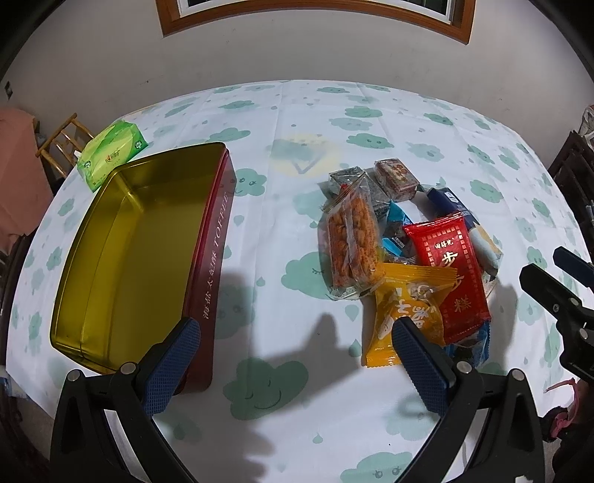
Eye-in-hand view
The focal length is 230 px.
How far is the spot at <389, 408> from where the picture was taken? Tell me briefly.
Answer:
That's 13.3 cm.
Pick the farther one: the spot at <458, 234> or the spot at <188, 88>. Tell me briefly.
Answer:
The spot at <188, 88> is the farther one.
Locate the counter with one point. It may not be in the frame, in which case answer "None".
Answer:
<297, 123>
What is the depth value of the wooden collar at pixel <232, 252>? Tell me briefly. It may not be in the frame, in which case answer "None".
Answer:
None
